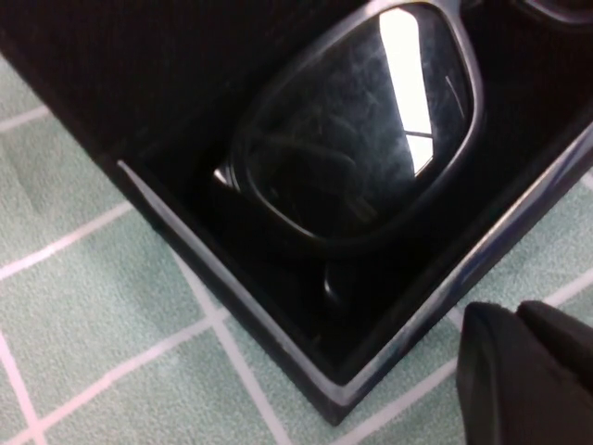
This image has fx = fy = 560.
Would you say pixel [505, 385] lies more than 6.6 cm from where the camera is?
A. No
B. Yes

B. Yes

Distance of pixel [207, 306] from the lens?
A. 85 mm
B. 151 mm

B. 151 mm

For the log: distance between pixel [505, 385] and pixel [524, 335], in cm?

1.9 cm

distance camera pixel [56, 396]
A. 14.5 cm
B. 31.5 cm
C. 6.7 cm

A. 14.5 cm

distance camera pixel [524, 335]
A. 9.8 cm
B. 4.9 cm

A. 9.8 cm

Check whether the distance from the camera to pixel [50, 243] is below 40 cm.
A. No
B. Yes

B. Yes

